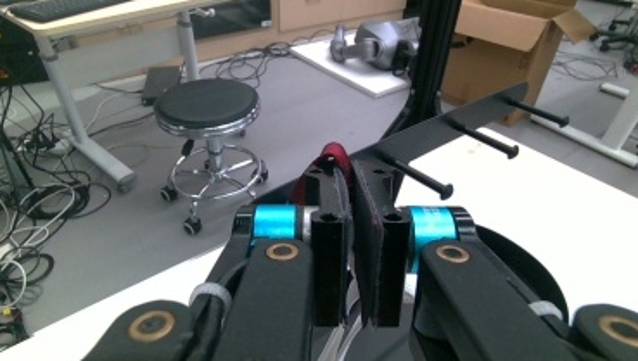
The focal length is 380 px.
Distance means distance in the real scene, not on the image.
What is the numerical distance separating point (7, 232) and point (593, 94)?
3.002 metres

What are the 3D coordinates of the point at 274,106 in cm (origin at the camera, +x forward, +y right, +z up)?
(202.7, -24.5, 40.4)

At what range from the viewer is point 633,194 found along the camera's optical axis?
1.571 m

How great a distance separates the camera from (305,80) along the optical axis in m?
2.298

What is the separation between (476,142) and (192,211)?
94.1 cm

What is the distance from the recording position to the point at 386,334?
1.054 feet

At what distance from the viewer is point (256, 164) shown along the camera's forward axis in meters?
1.365

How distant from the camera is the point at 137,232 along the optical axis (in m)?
1.267

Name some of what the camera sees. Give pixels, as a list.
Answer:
- striped red bow (334,158)

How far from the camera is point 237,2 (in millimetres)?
2464

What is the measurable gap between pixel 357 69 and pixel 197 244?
1.583 m

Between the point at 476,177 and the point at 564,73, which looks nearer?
the point at 476,177

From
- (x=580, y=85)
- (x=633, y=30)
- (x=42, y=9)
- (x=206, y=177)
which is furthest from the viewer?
(x=633, y=30)

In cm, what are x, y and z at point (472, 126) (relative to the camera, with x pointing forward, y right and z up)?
(25.4, 10.3, 3.6)

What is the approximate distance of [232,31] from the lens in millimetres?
2549

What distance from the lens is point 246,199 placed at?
1406 millimetres

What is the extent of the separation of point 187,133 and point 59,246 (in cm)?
61.4

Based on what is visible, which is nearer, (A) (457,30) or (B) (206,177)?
(B) (206,177)
